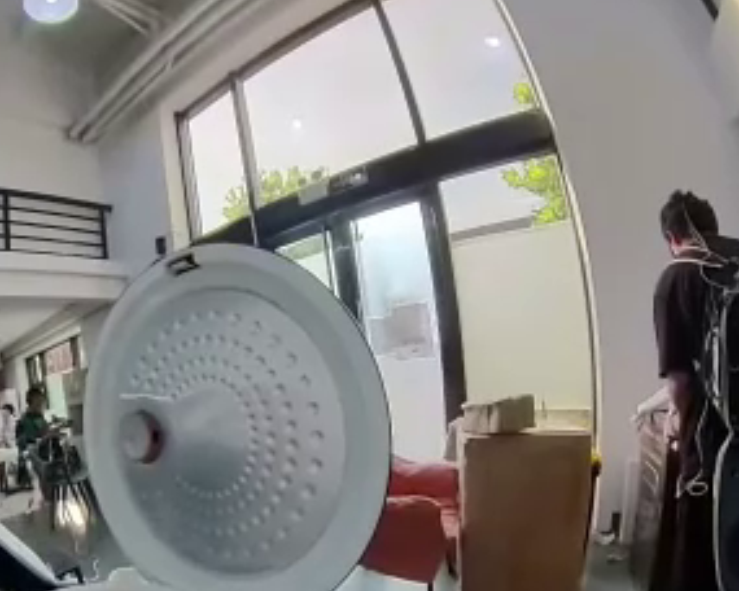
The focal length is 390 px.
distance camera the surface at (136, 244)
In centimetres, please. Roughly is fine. around 422 centimetres
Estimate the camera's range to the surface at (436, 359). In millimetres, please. around 3104 millimetres
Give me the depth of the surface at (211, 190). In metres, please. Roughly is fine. around 4.27 metres
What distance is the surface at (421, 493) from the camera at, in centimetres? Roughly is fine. around 184 centimetres
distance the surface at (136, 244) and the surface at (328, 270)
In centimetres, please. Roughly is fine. around 246 centimetres
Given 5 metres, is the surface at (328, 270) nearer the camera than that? yes
